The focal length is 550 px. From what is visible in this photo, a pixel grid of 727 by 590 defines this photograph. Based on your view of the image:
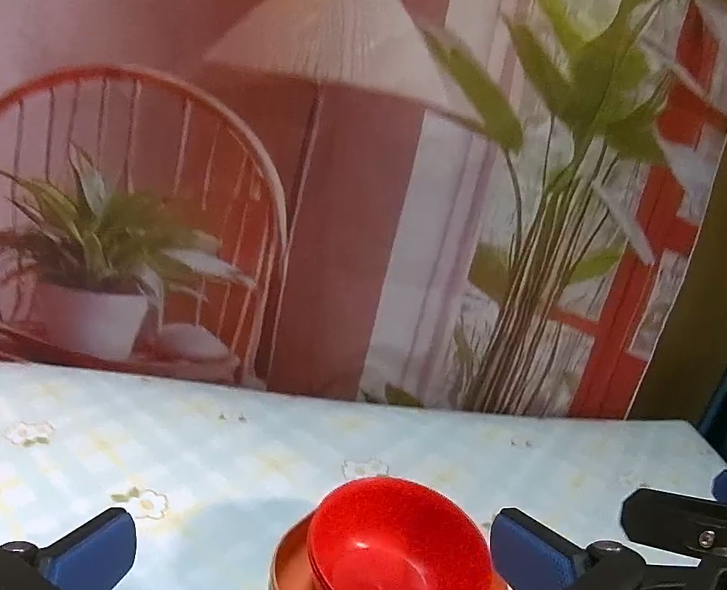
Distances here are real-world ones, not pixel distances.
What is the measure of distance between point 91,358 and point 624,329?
62.6cm

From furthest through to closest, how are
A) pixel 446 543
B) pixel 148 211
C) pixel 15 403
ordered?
pixel 148 211
pixel 15 403
pixel 446 543

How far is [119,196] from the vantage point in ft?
1.682

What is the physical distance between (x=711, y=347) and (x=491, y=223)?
1.374 ft

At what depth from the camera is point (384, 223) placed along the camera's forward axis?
1.818 feet

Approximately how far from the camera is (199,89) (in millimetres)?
483

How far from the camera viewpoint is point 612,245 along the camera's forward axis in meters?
0.580

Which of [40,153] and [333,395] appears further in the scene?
[333,395]

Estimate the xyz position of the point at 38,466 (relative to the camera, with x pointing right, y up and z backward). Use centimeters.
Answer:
(-24.8, -12.5, -35.7)

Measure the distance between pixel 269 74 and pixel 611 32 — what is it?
1.143 ft

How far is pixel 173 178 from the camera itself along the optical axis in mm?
512

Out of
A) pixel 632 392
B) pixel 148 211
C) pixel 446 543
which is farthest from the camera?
pixel 632 392

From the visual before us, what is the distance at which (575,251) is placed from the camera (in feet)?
1.894

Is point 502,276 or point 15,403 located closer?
point 15,403

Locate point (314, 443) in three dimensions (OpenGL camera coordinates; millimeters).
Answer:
(-42, -127, -466)

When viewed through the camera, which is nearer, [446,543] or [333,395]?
[446,543]

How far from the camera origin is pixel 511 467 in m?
0.492

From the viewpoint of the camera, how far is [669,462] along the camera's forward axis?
1.827ft

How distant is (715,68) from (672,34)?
0.069 metres

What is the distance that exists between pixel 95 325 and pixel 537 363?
0.503m

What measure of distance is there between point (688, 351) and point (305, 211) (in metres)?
0.535

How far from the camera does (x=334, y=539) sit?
12.67 inches

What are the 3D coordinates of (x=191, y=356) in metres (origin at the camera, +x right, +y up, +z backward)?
(-0.189, -0.065, -0.589)
